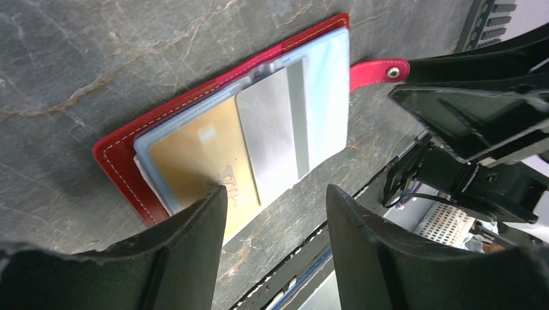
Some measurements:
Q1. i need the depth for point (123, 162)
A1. 11.1 centimeters

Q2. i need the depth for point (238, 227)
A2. 17.6 centimeters

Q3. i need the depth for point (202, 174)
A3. 13.6 centimeters

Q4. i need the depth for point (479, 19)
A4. 34.6 centimeters

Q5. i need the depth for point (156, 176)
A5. 11.9 centimeters

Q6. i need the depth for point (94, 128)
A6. 10.3 centimeters

